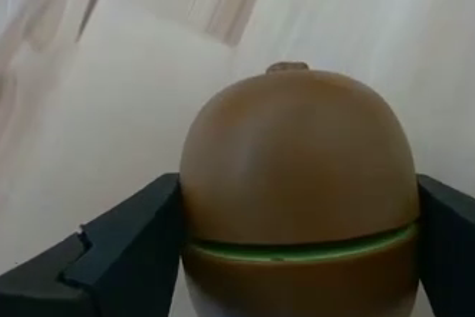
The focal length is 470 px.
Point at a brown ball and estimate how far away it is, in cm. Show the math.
Location: (299, 172)
Edges: (187, 216), (416, 216)
Apparent size = 416 − 187 = 229 px
Real size ≈ 4.7 cm
Depth = focal length × real size ÷ apparent size = 470 × 4.7 ÷ 229 = 9.6 cm
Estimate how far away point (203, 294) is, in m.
0.098
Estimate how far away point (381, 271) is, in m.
0.091
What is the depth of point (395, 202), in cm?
9.4
